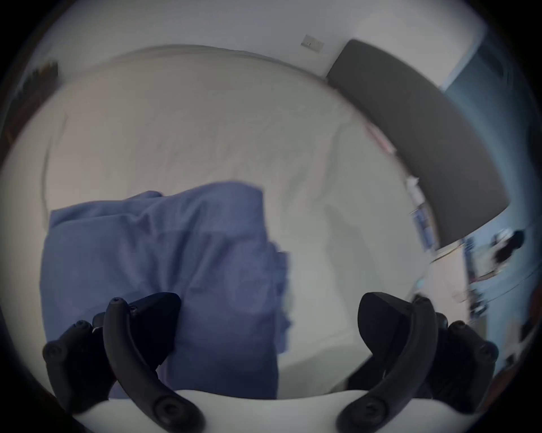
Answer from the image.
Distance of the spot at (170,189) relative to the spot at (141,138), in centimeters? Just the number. 10.4
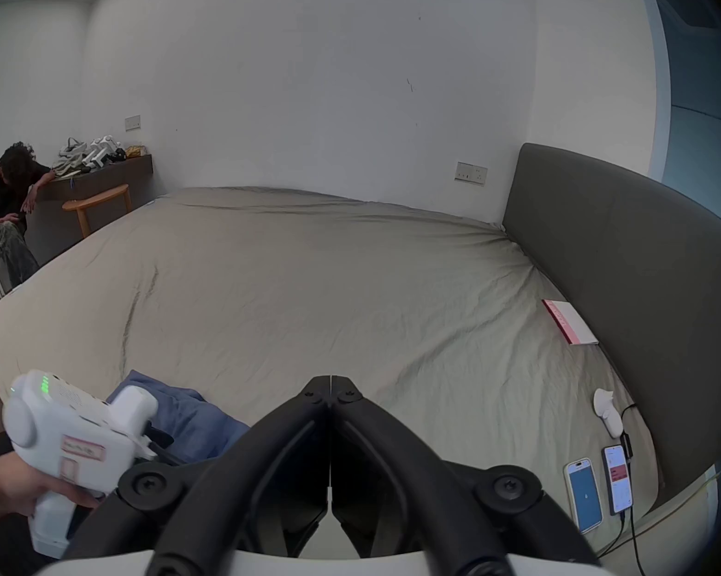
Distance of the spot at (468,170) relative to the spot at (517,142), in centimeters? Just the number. 34.0
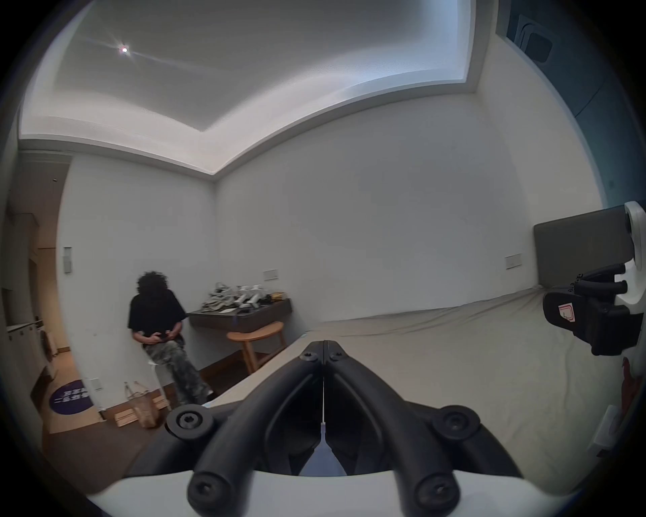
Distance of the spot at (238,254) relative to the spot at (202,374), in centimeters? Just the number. 144.0
